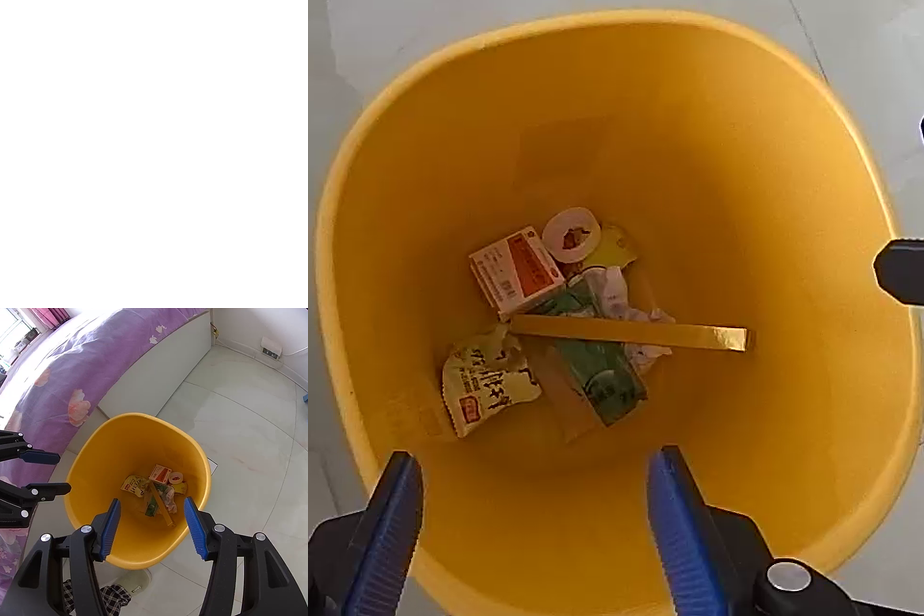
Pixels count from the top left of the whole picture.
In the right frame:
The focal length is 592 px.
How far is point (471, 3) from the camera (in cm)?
58.4
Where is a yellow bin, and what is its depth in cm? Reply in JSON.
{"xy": [875, 453], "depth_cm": 19.8}
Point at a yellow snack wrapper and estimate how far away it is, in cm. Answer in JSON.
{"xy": [486, 391], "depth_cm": 36.0}
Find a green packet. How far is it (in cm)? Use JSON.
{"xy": [600, 377], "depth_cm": 37.7}
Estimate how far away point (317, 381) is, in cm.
53.8
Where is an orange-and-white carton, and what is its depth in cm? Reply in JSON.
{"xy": [521, 270], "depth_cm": 38.5}
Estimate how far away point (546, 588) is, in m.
0.195
